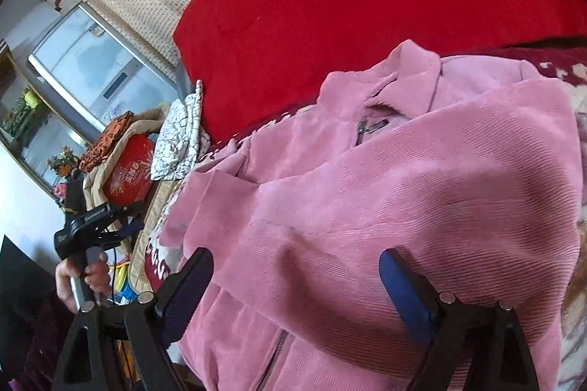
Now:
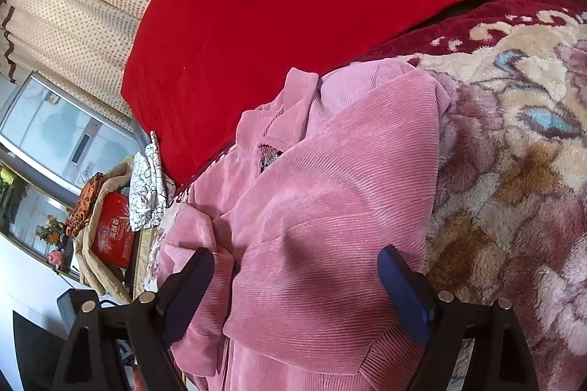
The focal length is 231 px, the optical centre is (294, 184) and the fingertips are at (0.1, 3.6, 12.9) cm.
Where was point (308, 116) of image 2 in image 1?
[435, 89]
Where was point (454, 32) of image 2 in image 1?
[559, 62]
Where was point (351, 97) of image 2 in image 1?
[489, 85]
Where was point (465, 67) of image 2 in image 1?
[574, 97]
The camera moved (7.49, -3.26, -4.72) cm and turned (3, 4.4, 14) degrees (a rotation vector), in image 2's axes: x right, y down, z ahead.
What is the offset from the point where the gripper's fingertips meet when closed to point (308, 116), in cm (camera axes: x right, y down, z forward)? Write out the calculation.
Same point in image 1: (435, 89)
Lens distortion: too large to triangulate
Depth by eye ≈ 22.3 cm
Right of the camera ≈ 1.4 cm
Down from the camera ≈ -6.8 cm
From the fingertips = (right, down, depth) - fingertips = (1.4, -6.8, 22.3) - (0.1, 3.6, 12.9) = (1.3, -10.4, 9.4) cm
Would closing now pinch that exact spot? no
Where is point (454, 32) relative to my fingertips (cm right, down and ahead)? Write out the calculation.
Same point in image 1: (559, 62)
Lens distortion: too large to triangulate
Depth by eye ≈ 16.4 cm
Right of the camera ≈ 17.4 cm
Down from the camera ≈ -16.6 cm
From the fingertips = (right, down, depth) - fingertips = (17.4, -16.6, 16.4) - (0.1, 3.6, 12.9) = (17.3, -20.2, 3.5) cm
Would closing now pinch that exact spot? no
